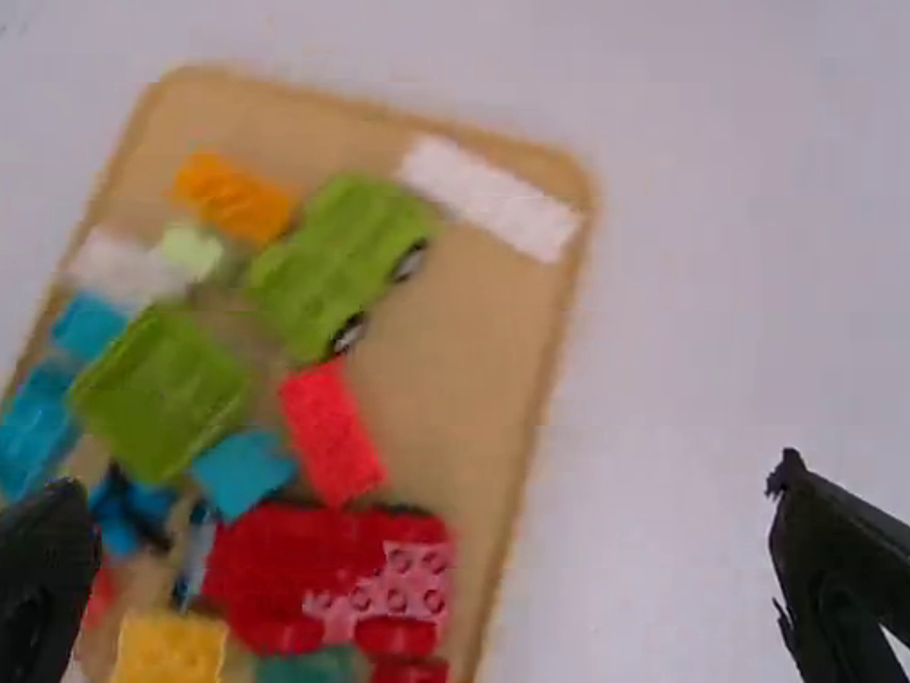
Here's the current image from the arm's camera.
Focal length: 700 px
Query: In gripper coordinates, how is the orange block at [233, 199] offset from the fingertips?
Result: 104mm to the left, 59mm down, 271mm forward
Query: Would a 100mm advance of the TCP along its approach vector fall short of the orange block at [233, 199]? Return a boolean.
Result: True
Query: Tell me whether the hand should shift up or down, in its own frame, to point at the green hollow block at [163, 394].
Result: Down
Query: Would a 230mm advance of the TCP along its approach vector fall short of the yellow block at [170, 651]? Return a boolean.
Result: False
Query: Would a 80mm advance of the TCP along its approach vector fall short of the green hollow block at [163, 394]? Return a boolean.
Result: True
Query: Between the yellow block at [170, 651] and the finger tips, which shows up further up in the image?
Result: The finger tips
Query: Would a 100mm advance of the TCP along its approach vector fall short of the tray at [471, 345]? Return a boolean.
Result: True
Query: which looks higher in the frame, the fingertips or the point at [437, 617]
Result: The fingertips
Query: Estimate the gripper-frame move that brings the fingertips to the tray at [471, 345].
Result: 19mm to the right, 121mm down, 228mm forward
